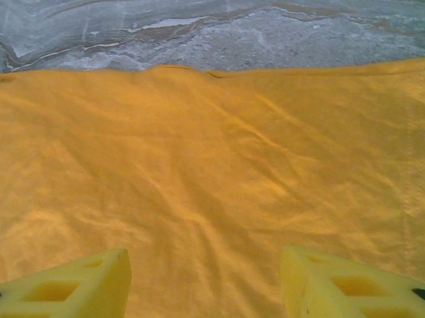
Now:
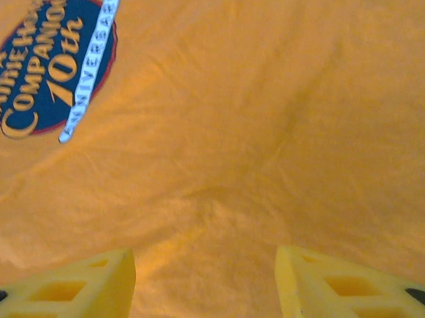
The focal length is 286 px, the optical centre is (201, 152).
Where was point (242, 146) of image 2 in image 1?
[148, 305]
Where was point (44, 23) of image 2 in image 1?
out of view
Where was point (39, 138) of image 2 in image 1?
out of view
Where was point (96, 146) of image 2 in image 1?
hidden
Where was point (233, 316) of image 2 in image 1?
out of view
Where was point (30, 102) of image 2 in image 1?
out of view
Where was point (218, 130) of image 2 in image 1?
hidden
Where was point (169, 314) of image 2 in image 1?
out of view
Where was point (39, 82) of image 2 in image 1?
out of view
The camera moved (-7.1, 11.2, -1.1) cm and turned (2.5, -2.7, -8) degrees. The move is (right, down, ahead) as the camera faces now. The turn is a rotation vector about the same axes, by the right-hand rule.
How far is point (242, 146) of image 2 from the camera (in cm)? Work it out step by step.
Same point in image 1: (148, 305)
Lens distortion: small
Corrected for the turn = (148, 305) rotated by (-2.5, 2.7, 8) degrees = (139, 312)
Shift in y = 312 - 146 = 166 px
Pixels from centre = 312 - 152 = 160 px
Depth = (focal length * move down - pixels from centre * move ahead) / shift = (286 * 11.2 - 160 * (-1.1)) / 166 = (3203.2 - (-176)) / 166 = 3379.2 / 166 = 20.4 cm
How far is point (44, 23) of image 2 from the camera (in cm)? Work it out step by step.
Same point in image 1: out of view, so can't triangulate
Depth by eye: about 31.1 cm
